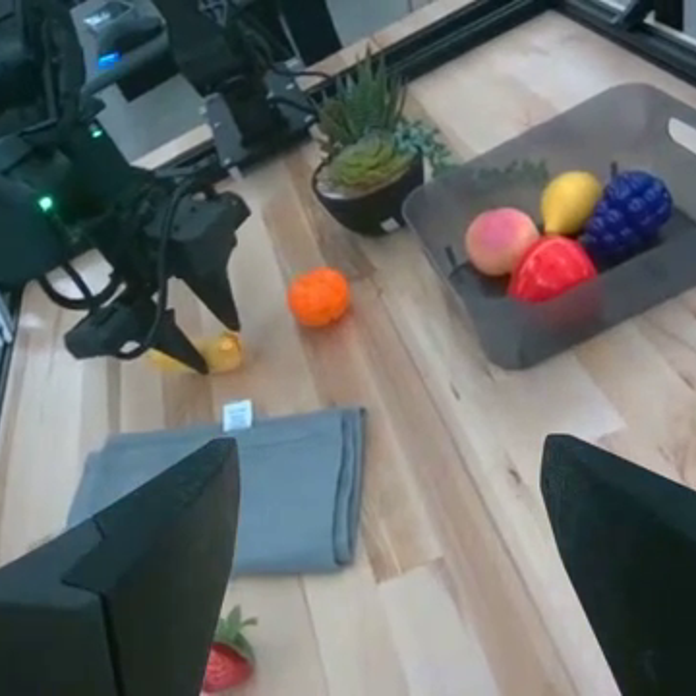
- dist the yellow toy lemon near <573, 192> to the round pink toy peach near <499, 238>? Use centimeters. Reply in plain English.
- approx 6.5 centimetres
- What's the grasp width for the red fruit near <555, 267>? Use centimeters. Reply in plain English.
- That'd be about 5.1 centimetres.
